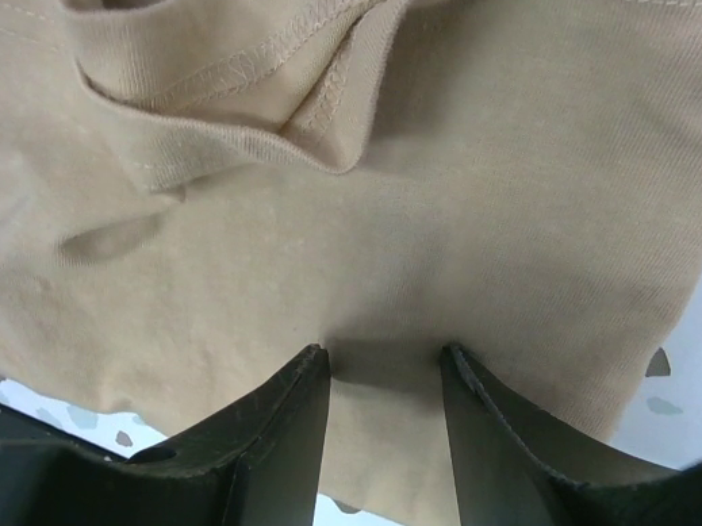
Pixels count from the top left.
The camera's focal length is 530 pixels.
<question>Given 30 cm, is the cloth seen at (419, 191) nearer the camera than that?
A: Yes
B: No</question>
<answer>A</answer>
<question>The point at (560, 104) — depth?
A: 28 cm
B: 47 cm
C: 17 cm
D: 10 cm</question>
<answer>D</answer>
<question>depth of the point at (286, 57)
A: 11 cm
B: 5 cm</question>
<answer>A</answer>
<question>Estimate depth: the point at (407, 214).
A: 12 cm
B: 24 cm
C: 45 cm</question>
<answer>A</answer>
